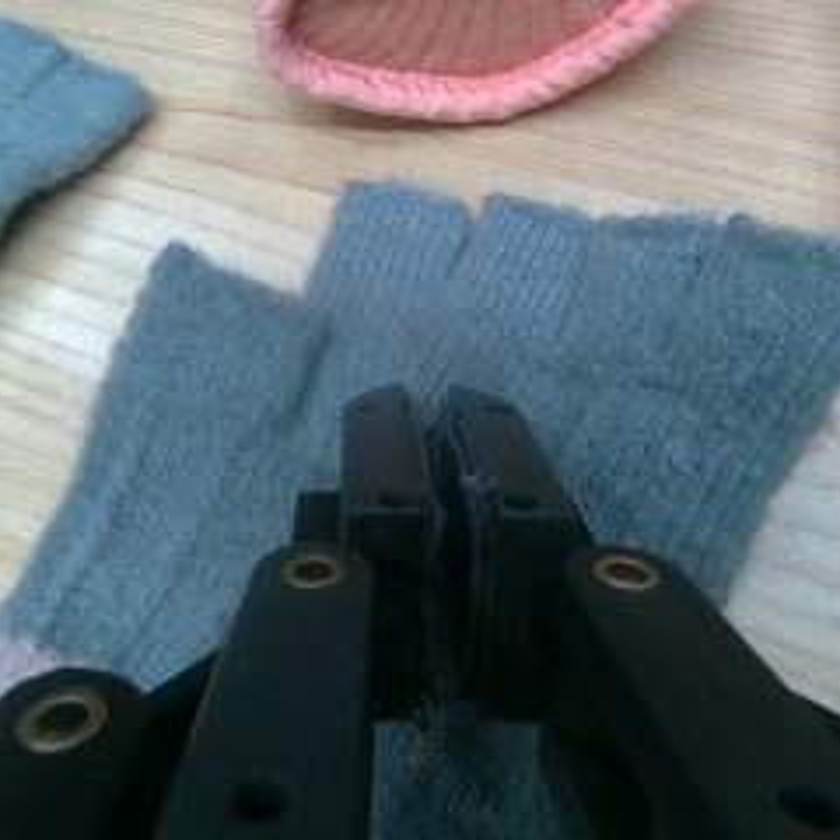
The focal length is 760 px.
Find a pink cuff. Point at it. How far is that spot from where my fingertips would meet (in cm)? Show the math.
Where the fingertips would meet: at (408, 463), depth ≈ 11.2 cm
Pink cuff: at (425, 61), depth ≈ 14.8 cm
Forward = object depth - fingertip depth = 14.8 - 11.2 = 3.6 cm
Right of the fingertips ≈ 0.6 cm
Down from the fingertips ≈ -7.6 cm
Distance = √(forward² + right² + down²) = √(3.6² + 0.6² + (-7.6)²) = 8.4 cm
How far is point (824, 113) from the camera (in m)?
0.15
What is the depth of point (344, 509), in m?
0.07
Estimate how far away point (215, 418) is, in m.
0.10
